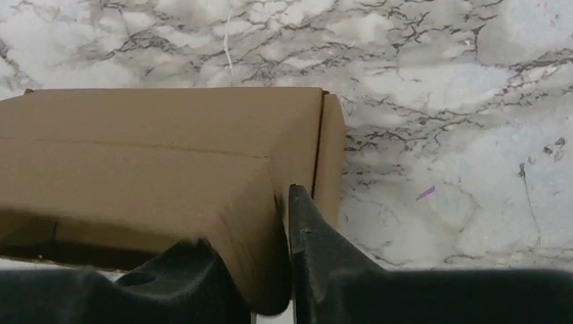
hey which is further back, point 377,65 or point 71,209
Reply in plain English. -> Of point 377,65 and point 71,209, the one with the larger depth is point 377,65.
Is point 338,37 nearer than 14 inches to the camera or not? Reply YES or NO. -> YES.
depth of point 388,203
Reply in plain English. -> From the viewpoint of this photo, point 388,203 is 9.9 inches away.
